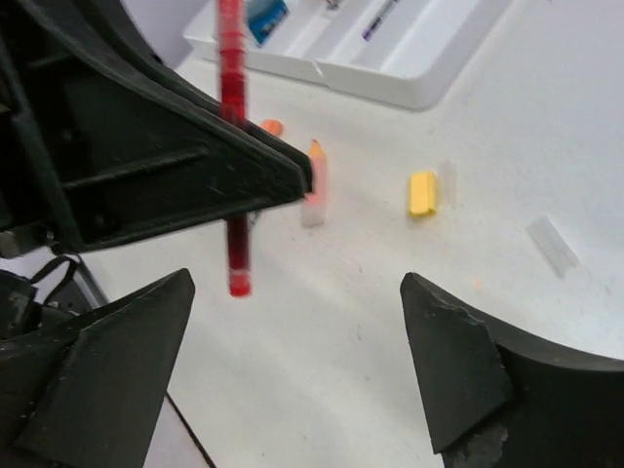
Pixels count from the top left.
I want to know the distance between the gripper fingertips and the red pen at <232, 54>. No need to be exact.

8 centimetres

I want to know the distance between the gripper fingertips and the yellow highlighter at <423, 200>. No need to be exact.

20 centimetres

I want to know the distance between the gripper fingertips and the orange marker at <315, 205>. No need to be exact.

23 centimetres

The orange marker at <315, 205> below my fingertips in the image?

no

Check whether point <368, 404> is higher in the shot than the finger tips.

no

